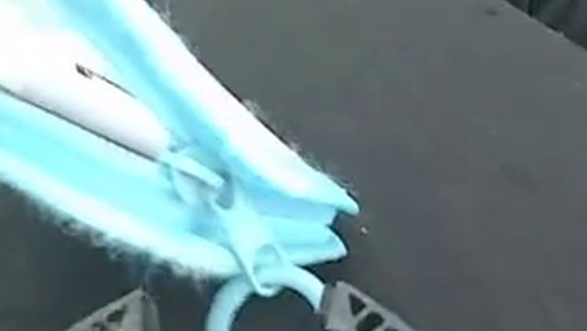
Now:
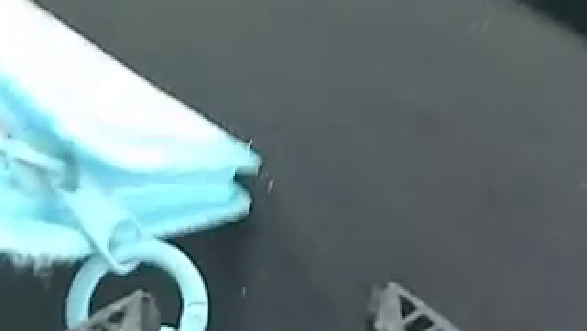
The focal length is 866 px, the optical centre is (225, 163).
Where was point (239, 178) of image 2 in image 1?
[334, 225]
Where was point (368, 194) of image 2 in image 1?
[462, 248]
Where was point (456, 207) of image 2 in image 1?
[552, 269]
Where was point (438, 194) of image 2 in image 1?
[534, 254]
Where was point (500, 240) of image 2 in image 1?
out of view
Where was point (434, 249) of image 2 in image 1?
[529, 310]
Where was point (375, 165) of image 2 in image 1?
[471, 219]
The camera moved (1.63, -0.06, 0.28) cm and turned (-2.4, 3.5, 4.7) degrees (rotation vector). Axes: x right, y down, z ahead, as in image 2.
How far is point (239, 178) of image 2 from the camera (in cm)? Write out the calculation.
Match in image 1: (334, 225)
Lens distortion: small
Without the rotation = (334, 225) rotated by (2.4, -3.5, -4.7) degrees = (284, 181)
Disparity in x = 284 - 239 = 45 px
Pixels from centre = 284 - 225 = 59 px
Depth = (focal length × move right - pixels from centre × move ahead) / disparity = (866 × 1.63 - 59 × 0.28) / 45 = (1411.58 - 16.52) / 45 = 1395.06 / 45 = 31.0 cm
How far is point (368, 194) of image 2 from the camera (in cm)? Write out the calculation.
Match in image 1: (462, 248)
Lens distortion: small
Without the rotation = (462, 248) rotated by (2.4, -3.5, -4.7) degrees = (410, 193)
Disparity in x = 410 - 368 = 42 px
Pixels from centre = 410 - 225 = 185 px
Depth = (focal length × move right - pixels from centre × move ahead) / disparity = (866 × 1.63 - 185 × 0.28) / 42 = (1411.58 - 51.8) / 42 = 1359.78 / 42 = 32.4 cm
